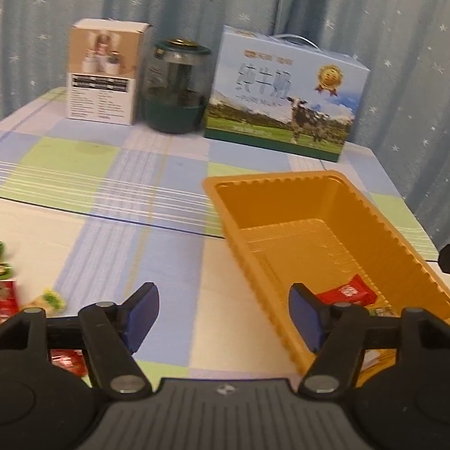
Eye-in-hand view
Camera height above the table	274 millimetres
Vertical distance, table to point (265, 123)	49 millimetres
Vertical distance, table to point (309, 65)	177 millimetres
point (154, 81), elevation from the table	93 millimetres
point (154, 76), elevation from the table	102 millimetres
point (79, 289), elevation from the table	0 millimetres
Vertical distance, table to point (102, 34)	168 millimetres
